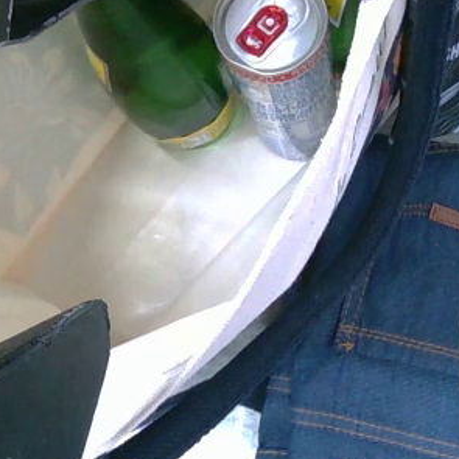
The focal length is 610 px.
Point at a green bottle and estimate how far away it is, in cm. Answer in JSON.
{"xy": [151, 47], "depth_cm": 29.3}
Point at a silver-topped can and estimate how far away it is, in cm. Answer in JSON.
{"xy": [271, 19], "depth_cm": 27.2}
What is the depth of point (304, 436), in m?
0.344
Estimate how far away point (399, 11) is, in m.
0.158
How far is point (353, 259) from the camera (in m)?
0.275
